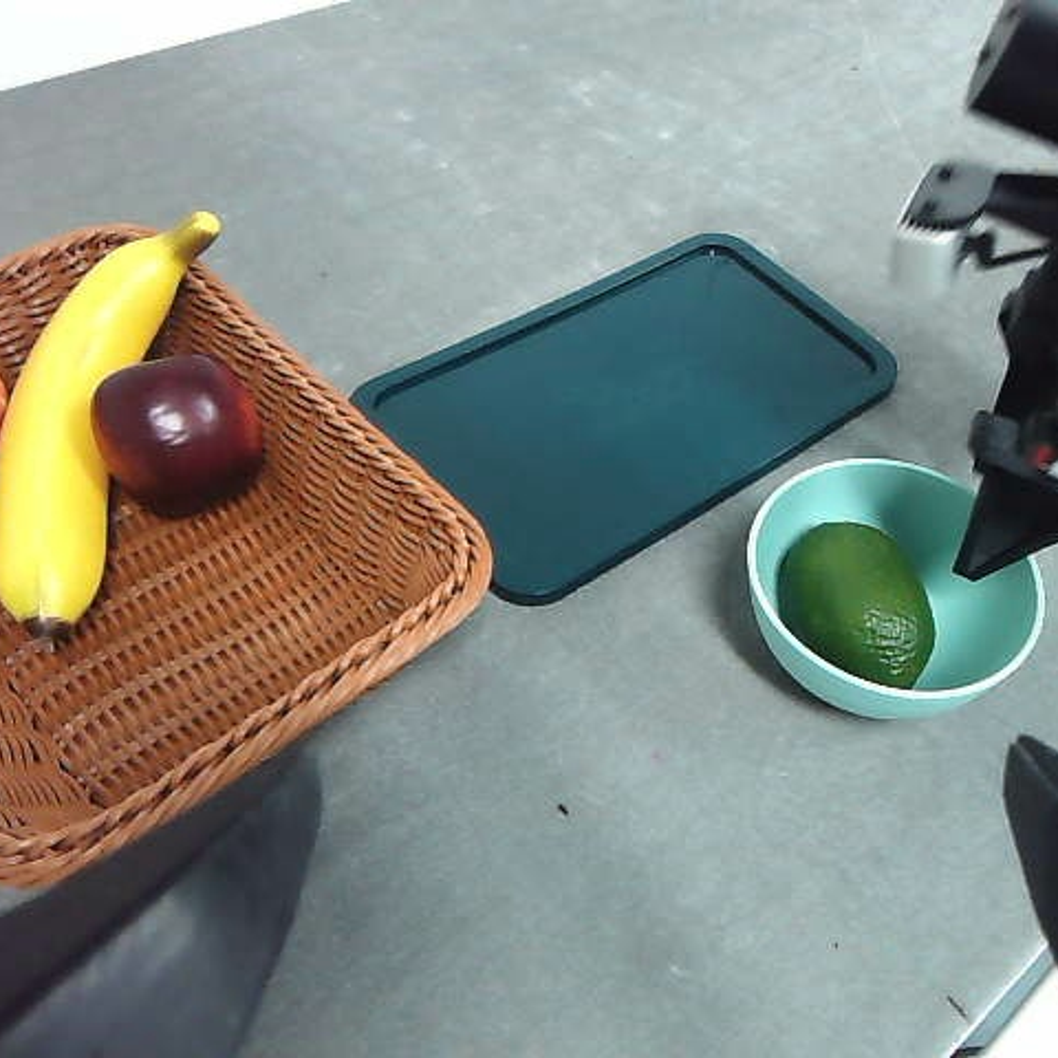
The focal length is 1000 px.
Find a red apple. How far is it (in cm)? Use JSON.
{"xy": [177, 430], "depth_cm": 40.9}
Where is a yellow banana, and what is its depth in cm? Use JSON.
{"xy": [49, 472], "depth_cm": 40.6}
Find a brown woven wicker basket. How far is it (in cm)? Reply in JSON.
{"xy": [241, 618], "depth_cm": 42.0}
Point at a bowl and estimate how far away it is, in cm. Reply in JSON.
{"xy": [986, 618], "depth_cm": 42.6}
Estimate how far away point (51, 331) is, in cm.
43.7
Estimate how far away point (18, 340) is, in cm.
47.3
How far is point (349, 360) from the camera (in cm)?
53.4
